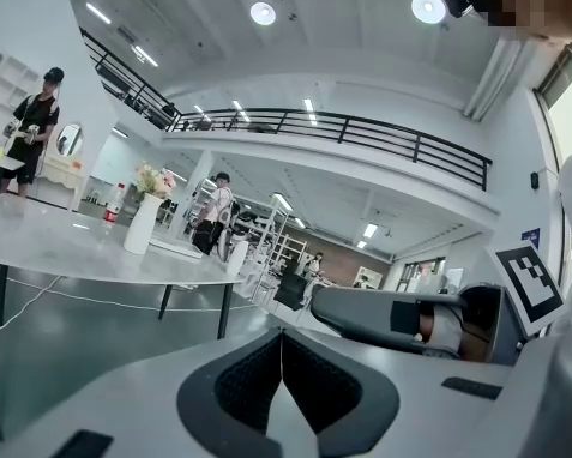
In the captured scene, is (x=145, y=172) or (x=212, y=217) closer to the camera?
(x=145, y=172)

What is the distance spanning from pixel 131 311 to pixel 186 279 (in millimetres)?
1250

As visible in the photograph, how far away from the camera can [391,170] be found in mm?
2586

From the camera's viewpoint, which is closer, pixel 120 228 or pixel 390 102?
pixel 120 228

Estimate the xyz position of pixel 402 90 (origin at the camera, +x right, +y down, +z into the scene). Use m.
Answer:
(2.525, -3.047, 3.062)

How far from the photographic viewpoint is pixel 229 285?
98.6cm

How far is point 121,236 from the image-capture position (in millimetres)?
679

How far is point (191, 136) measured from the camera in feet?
13.426

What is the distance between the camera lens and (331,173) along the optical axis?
2947 mm

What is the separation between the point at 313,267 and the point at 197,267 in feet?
14.696

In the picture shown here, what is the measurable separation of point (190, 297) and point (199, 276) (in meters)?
1.748

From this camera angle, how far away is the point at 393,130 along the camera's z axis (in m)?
3.008

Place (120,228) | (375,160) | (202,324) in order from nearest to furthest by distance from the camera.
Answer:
1. (120,228)
2. (202,324)
3. (375,160)

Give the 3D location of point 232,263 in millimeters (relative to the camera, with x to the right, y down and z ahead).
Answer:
(-298, 188, 964)

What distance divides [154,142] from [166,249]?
19.100 ft

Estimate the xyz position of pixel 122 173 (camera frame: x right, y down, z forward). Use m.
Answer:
(-5.425, -1.971, 4.722)

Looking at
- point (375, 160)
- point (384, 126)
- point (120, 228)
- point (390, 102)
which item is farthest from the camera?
point (390, 102)

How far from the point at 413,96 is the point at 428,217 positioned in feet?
8.720

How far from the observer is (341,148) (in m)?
2.820

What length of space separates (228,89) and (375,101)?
5586 mm

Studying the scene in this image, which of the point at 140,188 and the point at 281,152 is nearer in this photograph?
the point at 140,188

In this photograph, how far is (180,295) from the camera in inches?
78.37

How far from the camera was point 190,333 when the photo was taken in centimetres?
134.8
